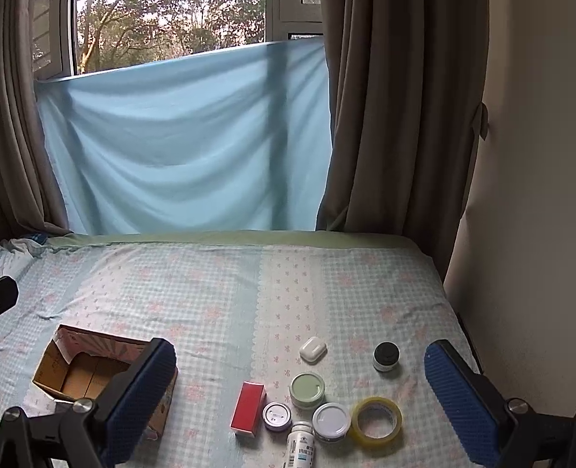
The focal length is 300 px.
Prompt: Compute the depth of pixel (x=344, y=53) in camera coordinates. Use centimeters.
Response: roughly 64.9 centimeters

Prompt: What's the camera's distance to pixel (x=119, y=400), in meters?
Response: roughly 0.066 meters

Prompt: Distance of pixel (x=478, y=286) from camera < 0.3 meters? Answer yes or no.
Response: no

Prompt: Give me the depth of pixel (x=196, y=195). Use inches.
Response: roughly 43.9 inches

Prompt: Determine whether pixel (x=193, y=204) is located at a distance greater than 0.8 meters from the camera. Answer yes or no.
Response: yes

